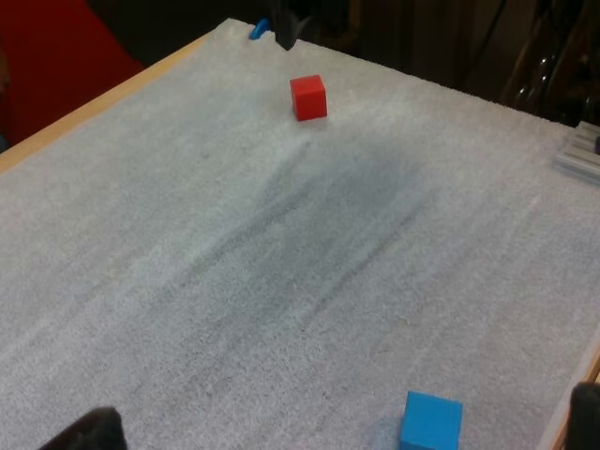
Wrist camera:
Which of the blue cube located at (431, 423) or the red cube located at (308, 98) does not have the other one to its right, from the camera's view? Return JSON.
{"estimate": "the blue cube"}
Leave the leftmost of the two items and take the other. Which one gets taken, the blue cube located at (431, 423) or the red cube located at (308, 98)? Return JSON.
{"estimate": "the blue cube"}
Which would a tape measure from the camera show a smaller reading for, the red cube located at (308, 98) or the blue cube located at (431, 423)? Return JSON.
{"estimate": "the blue cube"}
